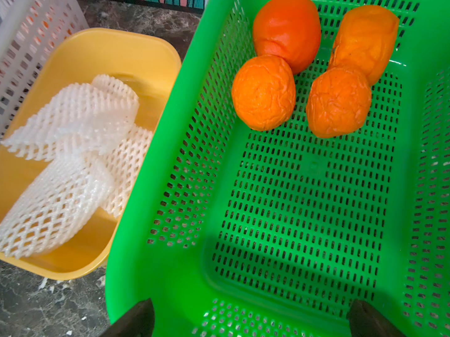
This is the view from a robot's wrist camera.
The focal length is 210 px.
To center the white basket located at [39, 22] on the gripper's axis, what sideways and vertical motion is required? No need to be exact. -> The move is 230 mm left and 140 mm up.
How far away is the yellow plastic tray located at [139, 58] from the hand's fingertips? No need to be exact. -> 283 mm, roughly.
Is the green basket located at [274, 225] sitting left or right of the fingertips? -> For the green basket located at [274, 225], it's right.
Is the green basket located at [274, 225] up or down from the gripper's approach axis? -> For pointing at the green basket located at [274, 225], the required vertical shift in the gripper's frame is down.
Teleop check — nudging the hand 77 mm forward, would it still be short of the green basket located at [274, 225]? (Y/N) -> Y
